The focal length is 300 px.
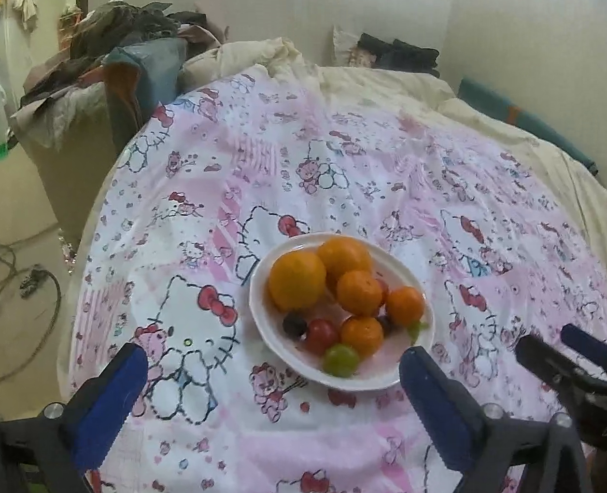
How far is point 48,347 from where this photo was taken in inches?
23.28

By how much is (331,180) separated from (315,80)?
641 millimetres

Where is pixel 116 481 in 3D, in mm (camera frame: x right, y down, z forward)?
(-128, 168, 129)

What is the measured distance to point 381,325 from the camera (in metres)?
0.29

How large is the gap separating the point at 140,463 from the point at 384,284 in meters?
0.29

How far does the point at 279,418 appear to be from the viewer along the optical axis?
0.694 feet

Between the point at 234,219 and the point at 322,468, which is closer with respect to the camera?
the point at 322,468

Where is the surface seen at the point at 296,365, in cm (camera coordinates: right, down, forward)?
(-0.5, 9.6, 22.8)

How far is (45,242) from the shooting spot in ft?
2.77

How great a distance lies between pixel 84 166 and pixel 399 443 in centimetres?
84.3

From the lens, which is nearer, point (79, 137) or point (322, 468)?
point (322, 468)

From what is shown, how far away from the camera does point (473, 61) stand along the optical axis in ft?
4.22

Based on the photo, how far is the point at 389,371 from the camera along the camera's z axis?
0.25 metres

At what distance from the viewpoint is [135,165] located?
1.204 feet

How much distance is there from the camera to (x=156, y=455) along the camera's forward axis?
0.505 feet

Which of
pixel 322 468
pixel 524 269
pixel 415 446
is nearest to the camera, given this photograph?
pixel 322 468

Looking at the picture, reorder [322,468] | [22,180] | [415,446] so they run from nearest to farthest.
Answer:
[322,468], [415,446], [22,180]

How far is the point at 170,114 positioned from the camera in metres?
0.41

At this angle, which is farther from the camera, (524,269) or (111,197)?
(524,269)

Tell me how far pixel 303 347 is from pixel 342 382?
5.5 centimetres

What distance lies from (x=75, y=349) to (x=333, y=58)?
66.47 inches

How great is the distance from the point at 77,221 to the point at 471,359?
1013 mm

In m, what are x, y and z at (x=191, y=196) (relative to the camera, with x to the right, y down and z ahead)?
(-0.146, -0.068, 0.368)
